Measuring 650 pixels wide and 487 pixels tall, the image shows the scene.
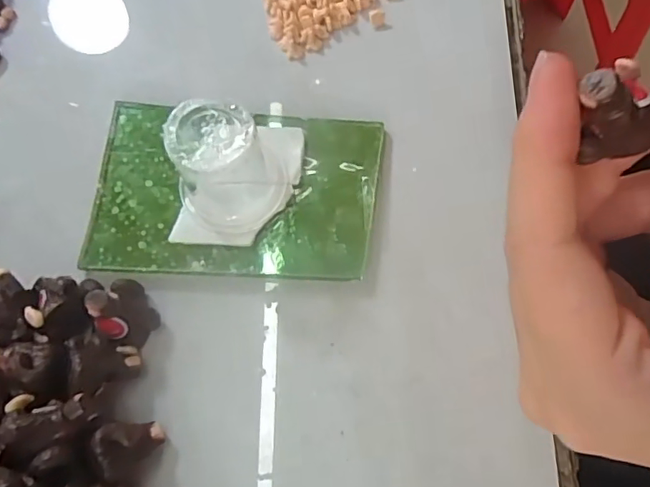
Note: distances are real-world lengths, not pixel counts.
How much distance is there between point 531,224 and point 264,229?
0.108 m

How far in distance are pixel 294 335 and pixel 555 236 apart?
105 mm

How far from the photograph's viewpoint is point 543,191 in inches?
4.26

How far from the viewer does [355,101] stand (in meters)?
0.221

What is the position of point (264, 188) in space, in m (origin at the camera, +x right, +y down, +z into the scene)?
(-0.022, -0.020, 0.199)

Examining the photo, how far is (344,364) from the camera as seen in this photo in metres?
0.186

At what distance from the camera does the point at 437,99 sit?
0.220m

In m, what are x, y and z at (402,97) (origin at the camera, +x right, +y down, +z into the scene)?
(0.032, -0.060, 0.221)

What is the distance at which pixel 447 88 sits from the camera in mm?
222

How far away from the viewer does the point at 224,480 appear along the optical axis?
0.175 meters

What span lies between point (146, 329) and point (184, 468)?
4.8cm

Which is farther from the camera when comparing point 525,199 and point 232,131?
point 232,131

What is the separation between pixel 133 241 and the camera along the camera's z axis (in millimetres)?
198

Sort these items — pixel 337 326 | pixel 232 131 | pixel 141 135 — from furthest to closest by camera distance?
1. pixel 141 135
2. pixel 337 326
3. pixel 232 131

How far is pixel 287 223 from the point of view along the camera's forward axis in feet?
0.643

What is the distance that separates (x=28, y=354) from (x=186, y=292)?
0.169 feet

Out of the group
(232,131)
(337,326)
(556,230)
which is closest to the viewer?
(556,230)

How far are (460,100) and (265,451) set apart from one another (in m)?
0.154

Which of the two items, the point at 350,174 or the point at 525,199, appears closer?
the point at 525,199

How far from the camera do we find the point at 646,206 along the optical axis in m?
0.131

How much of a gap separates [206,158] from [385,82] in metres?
0.091

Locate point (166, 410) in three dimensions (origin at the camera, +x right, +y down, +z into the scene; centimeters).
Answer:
(-5.3, 5.6, 18.4)

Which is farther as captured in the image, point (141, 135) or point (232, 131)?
point (141, 135)
